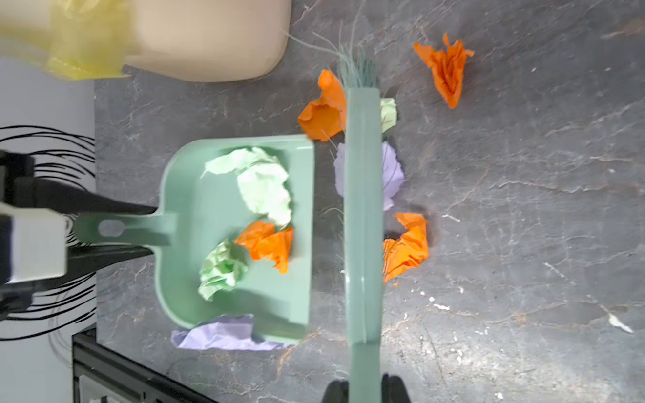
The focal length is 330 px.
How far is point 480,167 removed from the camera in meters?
0.26

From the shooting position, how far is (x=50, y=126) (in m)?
0.60

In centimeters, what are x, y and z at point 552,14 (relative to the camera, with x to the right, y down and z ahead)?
(17.1, -12.9, 22.5)

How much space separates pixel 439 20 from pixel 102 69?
0.26m

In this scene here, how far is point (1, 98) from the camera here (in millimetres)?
554

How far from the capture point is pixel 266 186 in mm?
259

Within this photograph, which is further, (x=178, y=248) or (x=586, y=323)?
(x=178, y=248)

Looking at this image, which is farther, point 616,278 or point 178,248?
point 178,248

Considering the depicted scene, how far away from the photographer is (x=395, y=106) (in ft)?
0.96

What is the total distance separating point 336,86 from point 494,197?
0.574 ft

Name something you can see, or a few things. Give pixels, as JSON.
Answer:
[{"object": "teal brush", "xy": [364, 221]}]

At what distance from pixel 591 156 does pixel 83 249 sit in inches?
14.62

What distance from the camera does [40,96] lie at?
58.7 cm

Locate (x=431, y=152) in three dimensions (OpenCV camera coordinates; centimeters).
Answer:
(9.7, -3.9, 27.7)

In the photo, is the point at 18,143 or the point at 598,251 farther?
the point at 18,143

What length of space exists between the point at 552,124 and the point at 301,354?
12.49 inches

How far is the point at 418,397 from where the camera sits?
0.942 ft

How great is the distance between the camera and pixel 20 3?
0.673 feet
